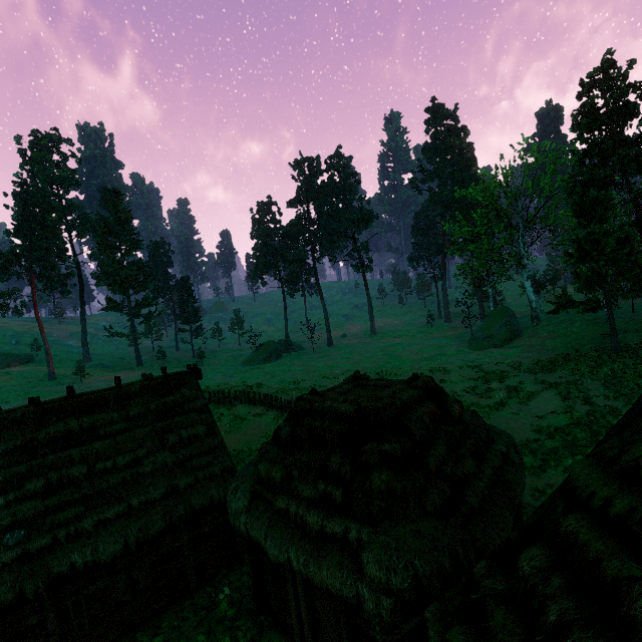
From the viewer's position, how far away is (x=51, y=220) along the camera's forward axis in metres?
51.8

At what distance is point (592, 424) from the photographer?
1766 cm

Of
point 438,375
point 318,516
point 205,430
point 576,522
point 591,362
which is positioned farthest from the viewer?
point 438,375

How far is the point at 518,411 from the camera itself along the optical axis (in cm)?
2122

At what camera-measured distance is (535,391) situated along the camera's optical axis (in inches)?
941

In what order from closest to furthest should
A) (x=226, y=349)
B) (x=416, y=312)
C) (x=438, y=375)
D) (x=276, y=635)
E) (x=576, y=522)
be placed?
(x=576, y=522) < (x=276, y=635) < (x=438, y=375) < (x=226, y=349) < (x=416, y=312)

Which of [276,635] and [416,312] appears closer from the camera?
[276,635]

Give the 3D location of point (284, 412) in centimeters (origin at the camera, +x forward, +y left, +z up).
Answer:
(2753, 314, -787)

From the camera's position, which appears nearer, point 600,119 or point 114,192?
point 600,119

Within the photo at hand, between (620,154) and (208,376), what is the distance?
173 ft

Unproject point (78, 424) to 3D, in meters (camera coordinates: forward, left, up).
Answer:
(12.69, 9.58, -4.10)

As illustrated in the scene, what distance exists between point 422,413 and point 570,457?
37.8 feet

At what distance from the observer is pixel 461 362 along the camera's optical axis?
37.3m

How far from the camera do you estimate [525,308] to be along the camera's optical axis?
6744 centimetres

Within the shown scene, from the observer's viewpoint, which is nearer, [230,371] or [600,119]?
[600,119]

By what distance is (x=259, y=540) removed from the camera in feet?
27.1

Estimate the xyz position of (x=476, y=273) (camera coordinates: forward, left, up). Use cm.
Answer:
(5438, -2642, 807)

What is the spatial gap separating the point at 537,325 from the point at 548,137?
60.6 metres

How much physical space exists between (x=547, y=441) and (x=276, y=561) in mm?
15663

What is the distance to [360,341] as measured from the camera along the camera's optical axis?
6169 cm

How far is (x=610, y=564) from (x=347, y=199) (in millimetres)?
68718

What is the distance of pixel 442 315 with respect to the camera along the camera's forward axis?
237 feet

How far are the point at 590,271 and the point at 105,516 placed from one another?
34532mm
